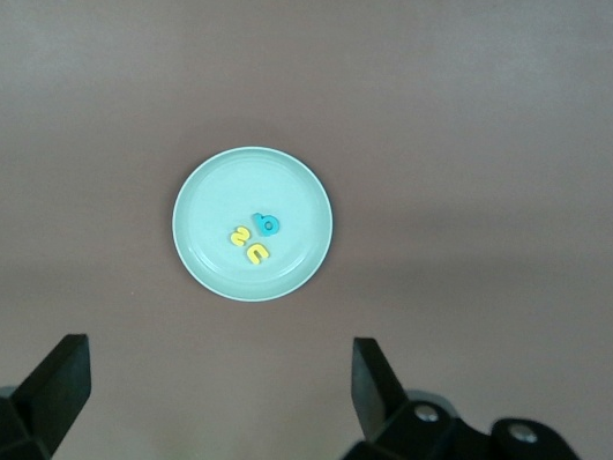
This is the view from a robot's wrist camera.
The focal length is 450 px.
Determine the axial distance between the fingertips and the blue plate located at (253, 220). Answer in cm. 40.8
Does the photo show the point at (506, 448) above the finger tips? no
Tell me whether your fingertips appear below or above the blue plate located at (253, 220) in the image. below
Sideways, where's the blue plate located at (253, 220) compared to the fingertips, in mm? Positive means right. 13
